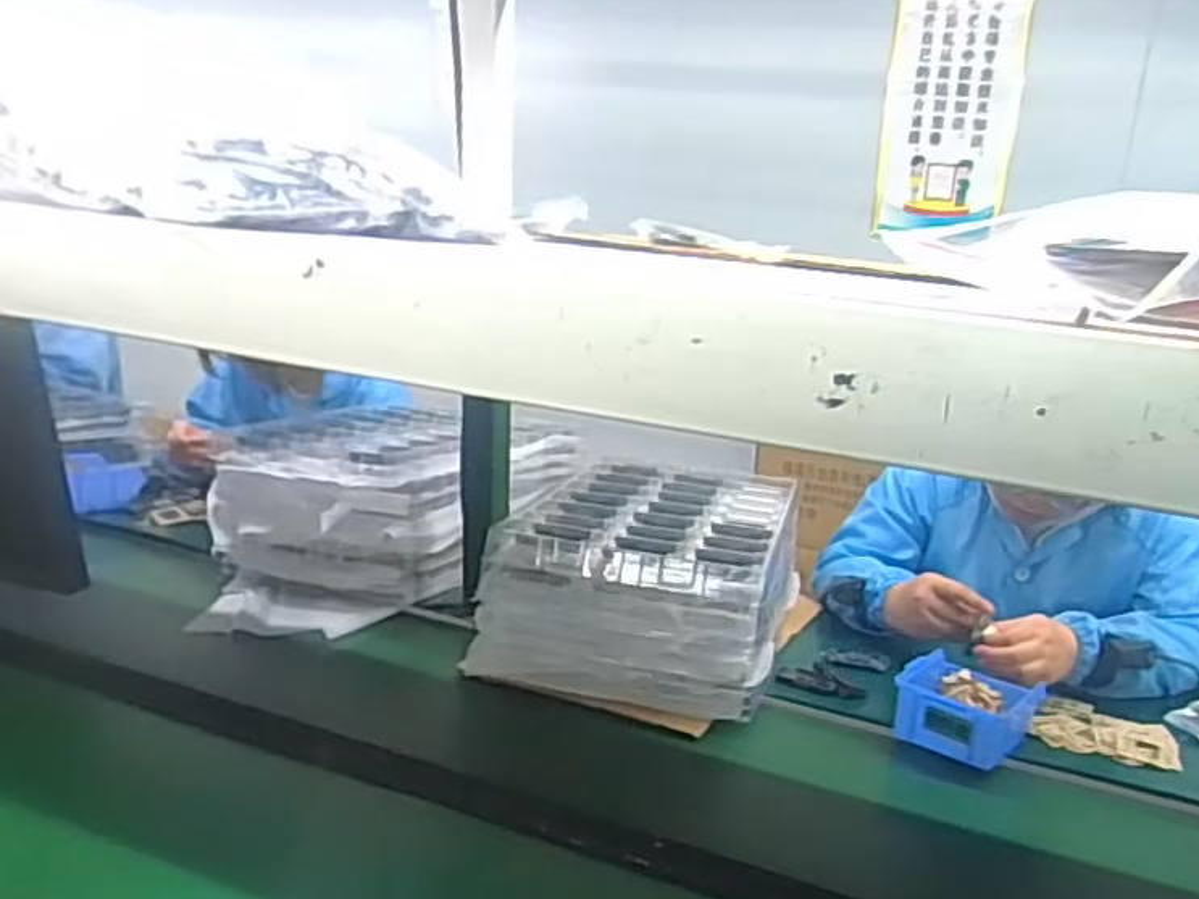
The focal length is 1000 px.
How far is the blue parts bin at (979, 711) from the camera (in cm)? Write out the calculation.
Edge pixels: (895, 679), (1030, 729)
Physical size ≈ 14.9 cm
Size in the image = √((1030 - 895)² + (729 - 679)²) = 144 px
Distance from the camera = focal length × physical size / size in the image = 1000 × 14.9 / 144 = 103.5 cm
